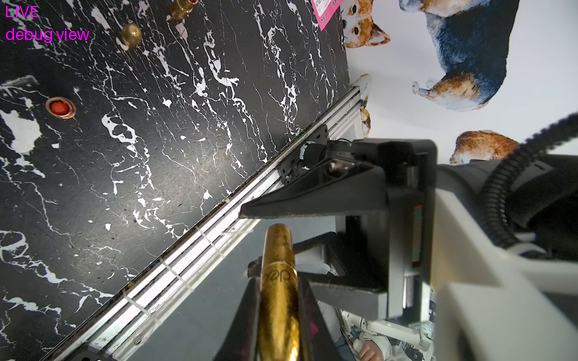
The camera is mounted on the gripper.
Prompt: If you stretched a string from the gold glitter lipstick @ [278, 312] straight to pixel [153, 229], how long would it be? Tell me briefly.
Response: About 31.4 cm apart.

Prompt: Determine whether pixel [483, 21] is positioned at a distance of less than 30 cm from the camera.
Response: No.

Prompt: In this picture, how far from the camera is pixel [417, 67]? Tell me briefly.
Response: About 52.1 cm from the camera.

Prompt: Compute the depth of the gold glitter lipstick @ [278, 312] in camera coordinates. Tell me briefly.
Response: It's roughly 8.1 cm from the lens.

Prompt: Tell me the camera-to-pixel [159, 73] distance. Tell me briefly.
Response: The depth is 28.5 cm.

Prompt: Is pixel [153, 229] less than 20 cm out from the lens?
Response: No.

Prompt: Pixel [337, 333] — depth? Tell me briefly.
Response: Somewhere near 93.2 cm.

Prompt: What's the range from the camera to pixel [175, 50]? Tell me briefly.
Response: About 29.2 cm from the camera.

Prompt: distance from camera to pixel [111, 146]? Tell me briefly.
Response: I'd say 26.5 cm.

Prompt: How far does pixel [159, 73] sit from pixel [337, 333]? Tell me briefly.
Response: My estimate is 112.4 cm.

